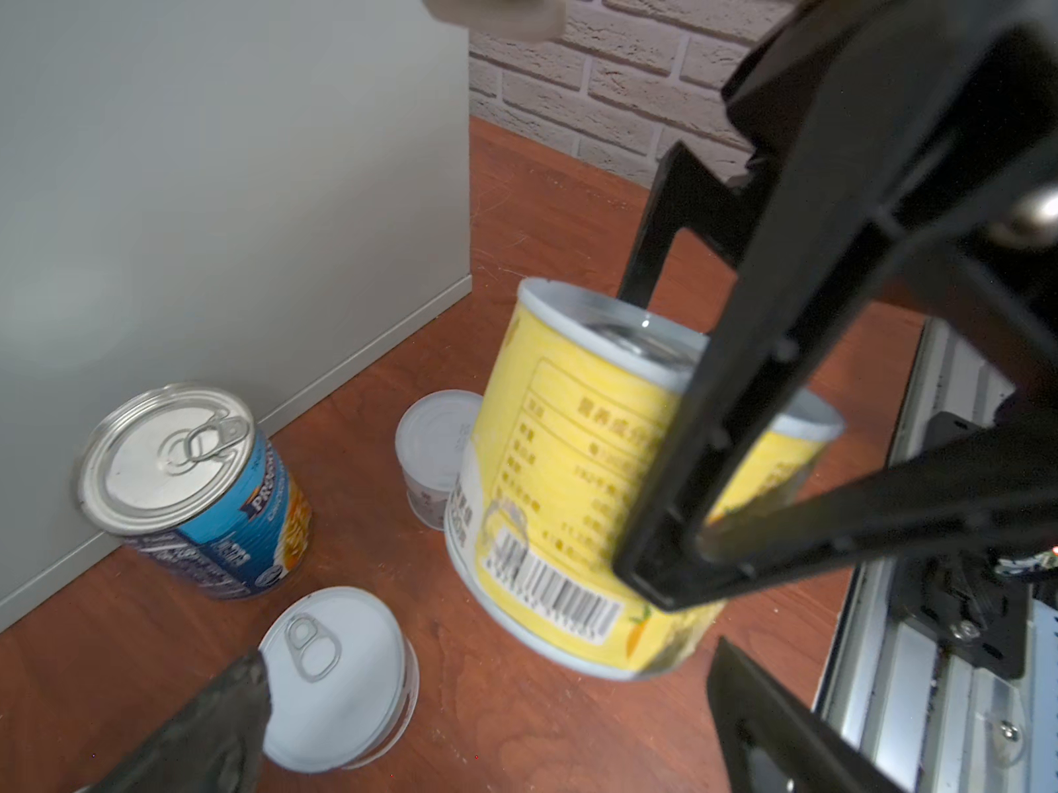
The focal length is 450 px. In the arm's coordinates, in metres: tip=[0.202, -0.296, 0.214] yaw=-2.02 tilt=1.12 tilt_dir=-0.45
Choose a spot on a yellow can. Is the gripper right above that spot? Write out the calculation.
Yellow can: pixel (592, 370)
Where the gripper would land: (483, 742)
Gap right in the picture ≈ 0.018 m
Gap up in the picture ≈ 0.036 m
Picture right, in the arm's axes = (cos(yaw), sin(yaw)) = (cos(-2.02), sin(-2.02)) = (-0.434, -0.901)
Picture up, in the arm's axes = (-sin(yaw), cos(yaw)) = (0.901, -0.434)
Move = gap right × picture right + gap up × picture up = 0.018 × (-0.434, -0.901) + 0.036 × (0.901, -0.434) = (0.025, -0.032) m
Target = tip + move = (0.202, -0.296) + (0.025, -0.032) = (0.227, -0.328) m
Length of the move = √(0.025² + (-0.032)²) = 0.041 m
Lined up (within 0.02 m)? 0.041 ≥ 0.02, so no
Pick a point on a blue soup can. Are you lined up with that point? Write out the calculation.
Blue soup can: pixel (186, 486)
Where the gripper would land: (483, 742)
Gap right in the picture ≈ -0.149 m
Gap up in the picture ≈ 0.093 m
Picture right, in the arm's axes = (cos(yaw), sin(yaw)) = (cos(-2.02), sin(-2.02)) = (-0.434, -0.901)
Picture up, in the arm's axes = (-sin(yaw), cos(yaw)) = (0.901, -0.434)
Move = gap right × picture right + gap up × picture up = -0.149 × (-0.434, -0.901) + 0.093 × (0.901, -0.434) = (0.148, 0.094) m
Target = tip + move = (0.202, -0.296) + (0.148, 0.094) = (0.350, -0.202) m
Length of the move = √(0.148² + 0.094²) = 0.175 m
Lined up (within 0.02 m)? 0.175 ≥ 0.02, so no
